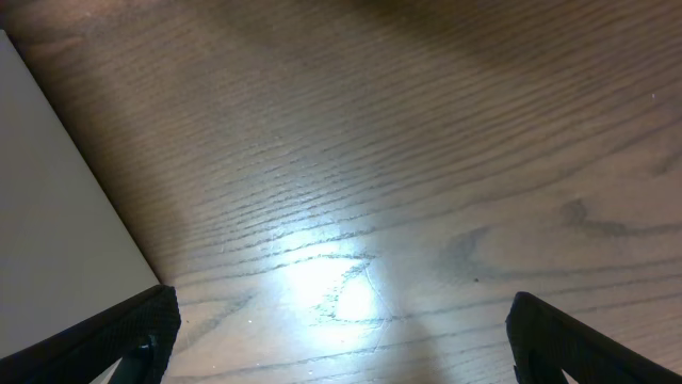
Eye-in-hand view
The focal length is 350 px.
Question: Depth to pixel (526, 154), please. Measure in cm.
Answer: 19.9

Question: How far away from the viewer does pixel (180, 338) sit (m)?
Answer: 0.248

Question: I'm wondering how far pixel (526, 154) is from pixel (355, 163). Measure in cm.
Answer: 10.0

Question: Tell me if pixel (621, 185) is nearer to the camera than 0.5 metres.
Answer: Yes

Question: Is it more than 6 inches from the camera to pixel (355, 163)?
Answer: Yes

